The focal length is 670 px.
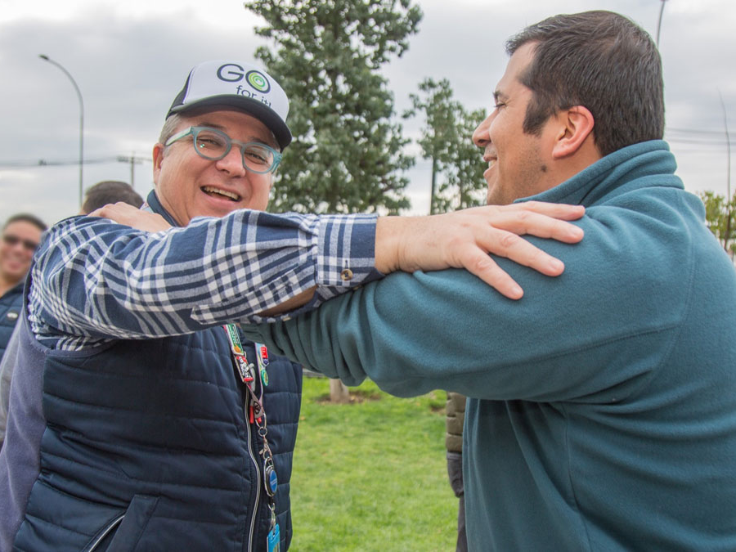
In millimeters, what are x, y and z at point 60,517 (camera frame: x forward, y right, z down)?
(1663, -746, 587)

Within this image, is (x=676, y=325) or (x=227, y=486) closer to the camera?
(x=676, y=325)

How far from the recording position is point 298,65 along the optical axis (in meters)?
15.1

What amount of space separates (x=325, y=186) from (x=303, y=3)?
4.10 meters

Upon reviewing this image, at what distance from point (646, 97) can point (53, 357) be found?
1.53 m

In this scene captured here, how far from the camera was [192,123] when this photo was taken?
7.01 feet

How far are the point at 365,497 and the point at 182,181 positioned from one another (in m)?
4.99

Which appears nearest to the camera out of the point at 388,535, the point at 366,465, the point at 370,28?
the point at 388,535

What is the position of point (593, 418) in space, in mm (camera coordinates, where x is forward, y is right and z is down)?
(1185, 408, 258)

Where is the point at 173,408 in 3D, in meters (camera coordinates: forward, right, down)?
(1.69, -0.48, 0.33)

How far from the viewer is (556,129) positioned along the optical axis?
1.51 meters

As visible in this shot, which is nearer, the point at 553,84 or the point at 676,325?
the point at 676,325

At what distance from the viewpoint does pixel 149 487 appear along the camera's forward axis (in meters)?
1.67

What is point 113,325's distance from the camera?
1331 mm

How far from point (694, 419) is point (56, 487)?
1.49m

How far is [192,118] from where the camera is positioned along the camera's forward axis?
2.13m

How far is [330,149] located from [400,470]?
29.1ft

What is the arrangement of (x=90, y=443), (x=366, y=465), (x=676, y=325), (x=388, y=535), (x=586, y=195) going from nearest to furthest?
1. (x=676, y=325)
2. (x=586, y=195)
3. (x=90, y=443)
4. (x=388, y=535)
5. (x=366, y=465)

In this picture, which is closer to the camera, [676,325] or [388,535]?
[676,325]

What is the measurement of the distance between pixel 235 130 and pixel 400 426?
7431 millimetres

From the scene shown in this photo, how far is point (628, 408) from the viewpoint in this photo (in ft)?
3.74

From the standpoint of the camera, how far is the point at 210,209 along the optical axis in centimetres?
222

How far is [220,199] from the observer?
2.24 m
